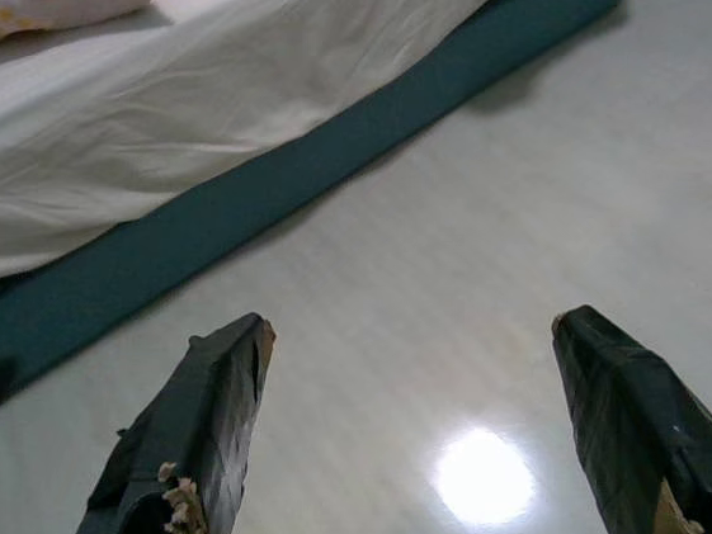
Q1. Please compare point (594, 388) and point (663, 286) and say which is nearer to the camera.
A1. point (594, 388)

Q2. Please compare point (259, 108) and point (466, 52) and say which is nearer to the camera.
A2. point (259, 108)

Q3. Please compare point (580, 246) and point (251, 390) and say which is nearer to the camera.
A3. point (251, 390)

